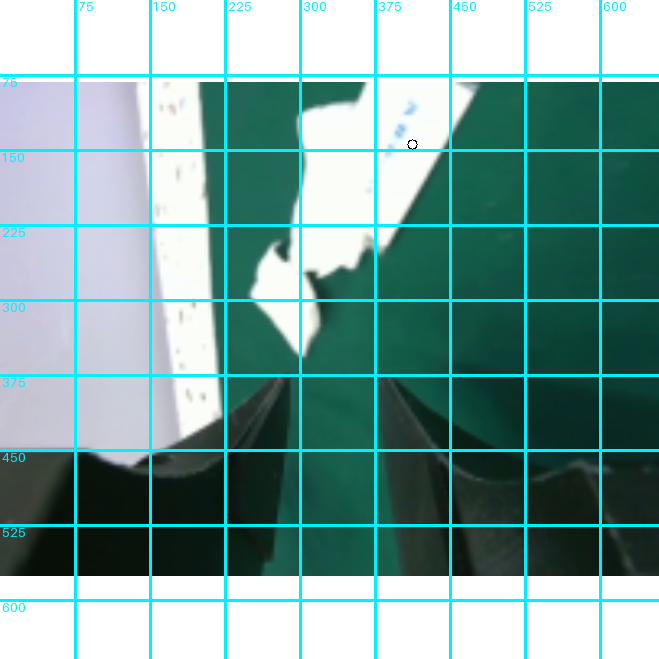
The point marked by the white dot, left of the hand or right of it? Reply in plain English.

My answer: right.

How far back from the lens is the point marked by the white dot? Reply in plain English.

It's about 15.5 cm away.

